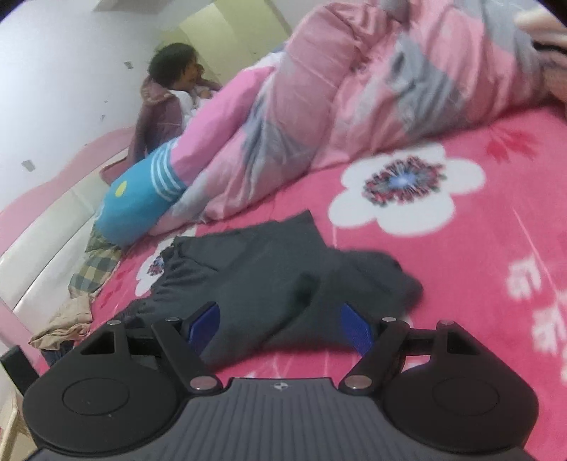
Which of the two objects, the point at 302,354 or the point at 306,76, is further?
the point at 306,76

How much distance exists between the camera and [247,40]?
162.4cm

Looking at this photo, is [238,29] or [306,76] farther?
[238,29]

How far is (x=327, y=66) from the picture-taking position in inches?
17.68

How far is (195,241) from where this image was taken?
0.516 meters

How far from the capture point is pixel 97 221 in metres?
0.768

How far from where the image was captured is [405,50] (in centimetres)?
36.3

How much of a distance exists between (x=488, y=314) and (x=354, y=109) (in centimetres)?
42.0

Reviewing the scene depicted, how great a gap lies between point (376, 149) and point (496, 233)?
0.967 feet

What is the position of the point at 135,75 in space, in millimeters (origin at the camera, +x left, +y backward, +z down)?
(1123, -1506, -1295)

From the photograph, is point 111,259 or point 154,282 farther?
point 111,259

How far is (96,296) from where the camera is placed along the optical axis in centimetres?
75.2

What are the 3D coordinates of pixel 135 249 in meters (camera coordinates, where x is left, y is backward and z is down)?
(0.542, -0.879, 0.021)

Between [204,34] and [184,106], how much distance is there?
131.3 centimetres

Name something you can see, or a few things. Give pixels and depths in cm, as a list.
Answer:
- sheet (461, 284): 18.8 cm
- beige cloth (67, 326): 54.2 cm

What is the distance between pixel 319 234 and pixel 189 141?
0.443 metres

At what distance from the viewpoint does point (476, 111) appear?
12.71 inches

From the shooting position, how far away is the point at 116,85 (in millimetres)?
1353
